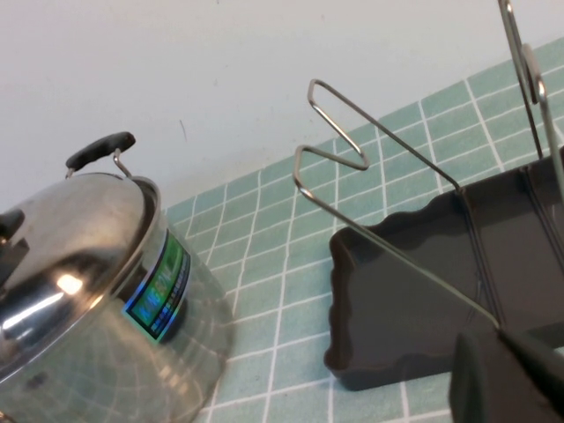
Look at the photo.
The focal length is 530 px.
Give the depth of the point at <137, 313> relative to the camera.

The point at <137, 313> sits about 33.7 centimeters away.

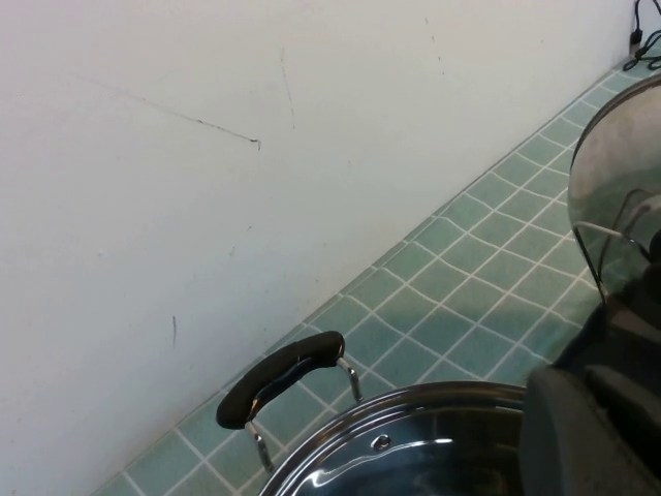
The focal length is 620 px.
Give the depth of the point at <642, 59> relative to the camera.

The point at <642, 59> sits about 100.7 centimeters away.

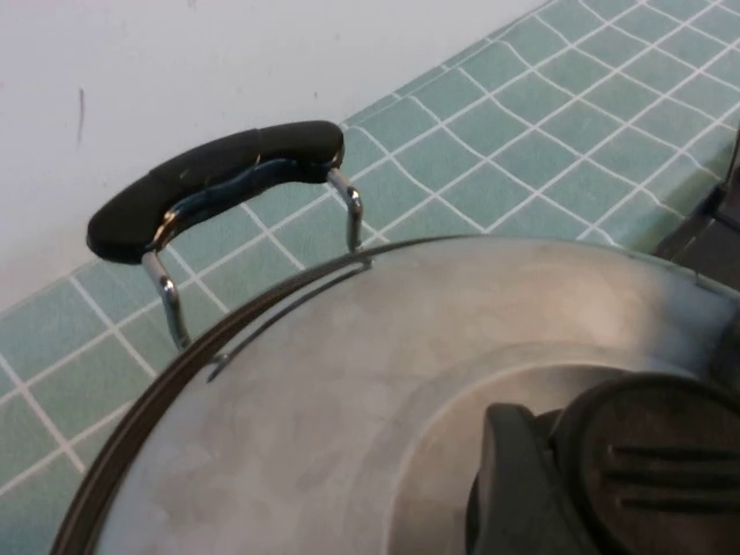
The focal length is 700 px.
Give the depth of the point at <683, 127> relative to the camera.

The point at <683, 127> sits about 56.8 centimeters away.

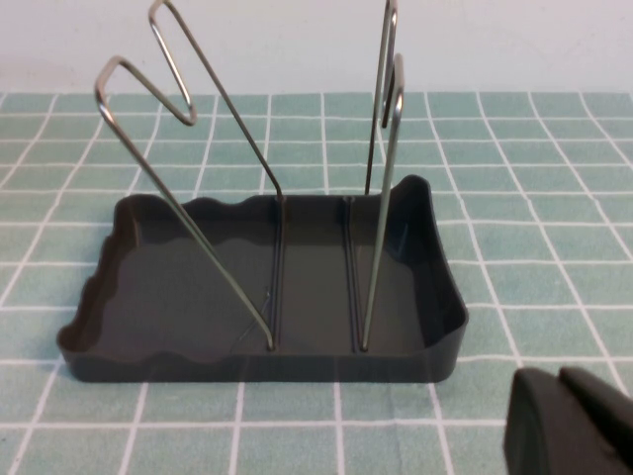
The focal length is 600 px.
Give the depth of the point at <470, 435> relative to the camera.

The point at <470, 435> sits about 31.2 centimeters away.

